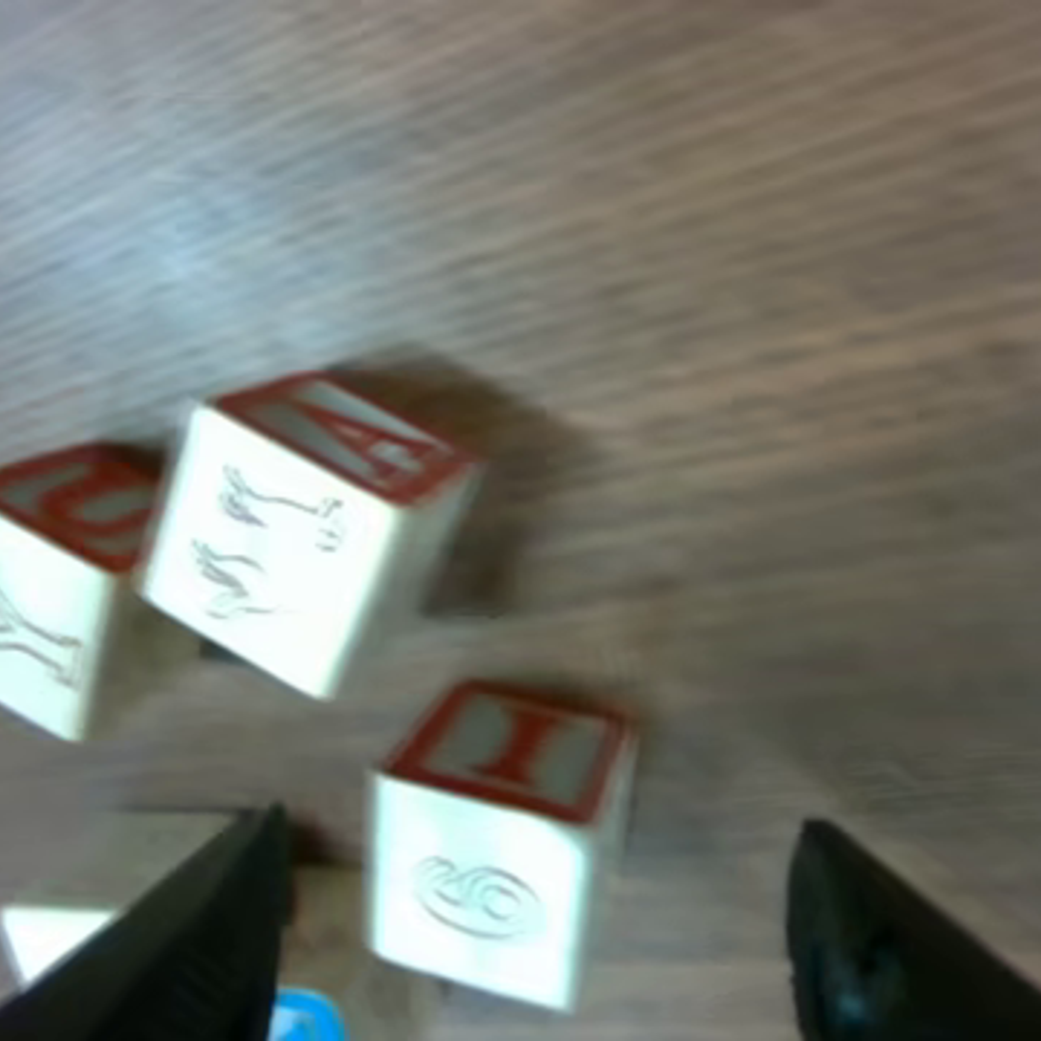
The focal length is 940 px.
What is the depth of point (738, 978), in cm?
15.2
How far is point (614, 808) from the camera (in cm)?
12.8
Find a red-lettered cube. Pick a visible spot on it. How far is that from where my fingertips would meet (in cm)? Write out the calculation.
Where the fingertips would meet: at (535, 862), depth ~ 9.5 cm
Red-lettered cube: at (41, 631), depth ~ 13.2 cm
Forward = object depth - fingertip depth = 13.2 - 9.5 = 3.7 cm
Right of the fingertips ~ -7.0 cm
Down from the fingertips ~ -1.9 cm
Total distance = sqrt(forward**2 + right**2 + down**2) = sqrt(3.7**2 + (-7.0)**2 + (-1.9)**2) = 8.1 cm
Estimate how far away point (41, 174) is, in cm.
14.5
